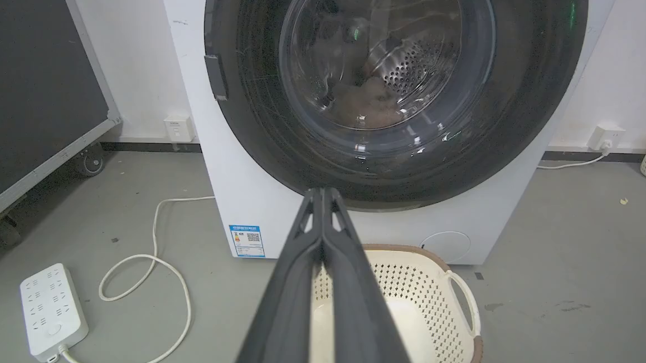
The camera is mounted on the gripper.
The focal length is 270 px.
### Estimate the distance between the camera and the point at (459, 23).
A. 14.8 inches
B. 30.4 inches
A

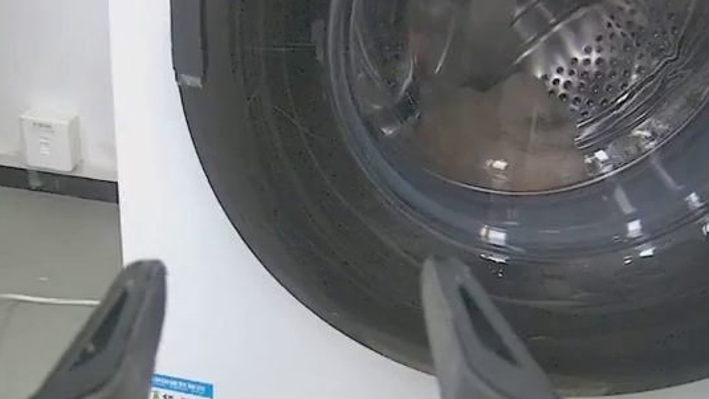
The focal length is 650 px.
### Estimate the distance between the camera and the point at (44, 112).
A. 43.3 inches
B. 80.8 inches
A

